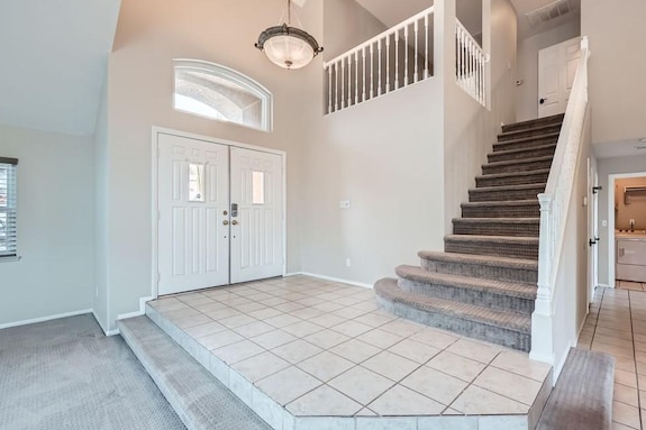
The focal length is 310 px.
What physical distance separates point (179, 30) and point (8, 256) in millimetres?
3358

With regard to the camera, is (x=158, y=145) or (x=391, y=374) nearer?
(x=391, y=374)

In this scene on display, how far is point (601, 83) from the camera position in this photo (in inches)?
172

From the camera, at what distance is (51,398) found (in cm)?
230

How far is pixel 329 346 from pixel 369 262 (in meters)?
2.08

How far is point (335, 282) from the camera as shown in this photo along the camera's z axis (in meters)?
4.66

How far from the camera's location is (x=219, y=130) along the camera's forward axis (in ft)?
14.3

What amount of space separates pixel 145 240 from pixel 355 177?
9.29ft

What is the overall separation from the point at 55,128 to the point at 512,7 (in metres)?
7.98

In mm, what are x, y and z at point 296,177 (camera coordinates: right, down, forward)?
(-454, -637, 5327)

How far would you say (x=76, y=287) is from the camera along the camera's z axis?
13.6 ft

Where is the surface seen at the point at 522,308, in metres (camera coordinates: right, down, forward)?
(1.60, 0.75, 2.43)

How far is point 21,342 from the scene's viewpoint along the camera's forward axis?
3253 mm

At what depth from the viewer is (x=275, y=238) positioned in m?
5.03

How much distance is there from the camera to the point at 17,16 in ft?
9.04

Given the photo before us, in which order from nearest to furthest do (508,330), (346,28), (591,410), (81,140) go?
1. (591,410)
2. (508,330)
3. (81,140)
4. (346,28)

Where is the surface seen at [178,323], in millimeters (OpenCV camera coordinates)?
(-1354, 1022, 2935)

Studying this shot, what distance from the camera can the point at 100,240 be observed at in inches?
150

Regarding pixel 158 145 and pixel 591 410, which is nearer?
pixel 591 410

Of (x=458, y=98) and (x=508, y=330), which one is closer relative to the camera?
(x=508, y=330)

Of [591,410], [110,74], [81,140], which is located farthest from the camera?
[81,140]

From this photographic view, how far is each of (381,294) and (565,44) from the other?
6.58 m

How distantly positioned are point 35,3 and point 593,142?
6754 mm
